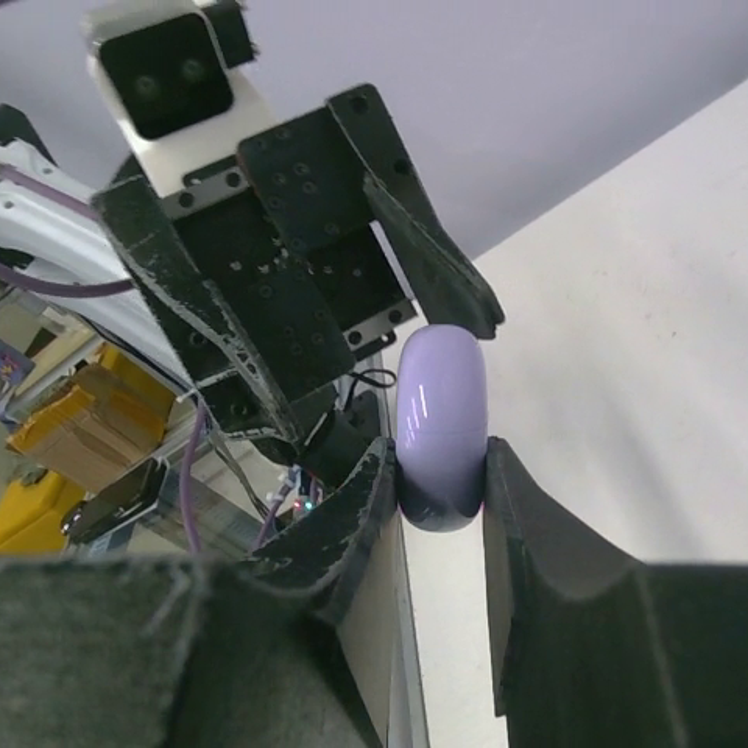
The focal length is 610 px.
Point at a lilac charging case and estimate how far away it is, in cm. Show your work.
Location: (441, 401)
Endpoints: (441, 326), (441, 530)
Size in pixels = 530 - 326 = 204 px
True size ≈ 4.5 cm
Distance from the camera = focal length * true size / size in pixels = 610 * 4.5 / 204 = 13.5 cm
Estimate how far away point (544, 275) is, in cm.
64.0
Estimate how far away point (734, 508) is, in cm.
36.6
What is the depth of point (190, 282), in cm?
20.2
